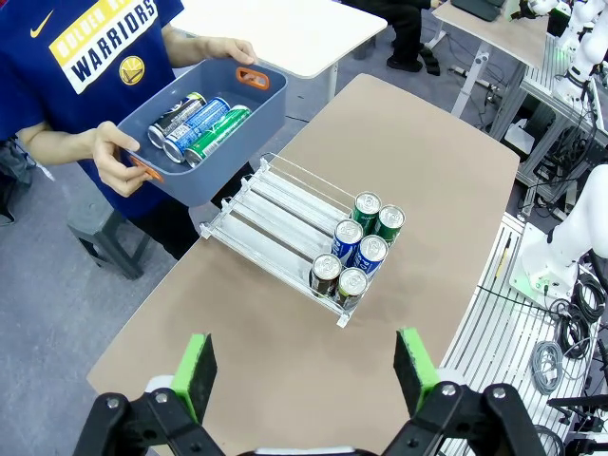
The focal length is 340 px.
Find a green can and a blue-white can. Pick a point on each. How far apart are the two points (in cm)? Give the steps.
Green can: at (212, 138), depth ≈ 58.5 cm
Blue-white can: at (349, 230), depth ≈ 62.1 cm
Difference in the image plane ≈ 29.7 cm
Depth difference = 62.1 − 58.5 = 3.6 cm
Straight-line distance = √(difference in the image plane² + depth difference²) = √(29.7² + 3.6²) = 29.9 cm
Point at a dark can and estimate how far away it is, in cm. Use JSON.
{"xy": [188, 104], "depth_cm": 60.8}
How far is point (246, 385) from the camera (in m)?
0.62
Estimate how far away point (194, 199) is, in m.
0.57
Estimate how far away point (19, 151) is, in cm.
175.1
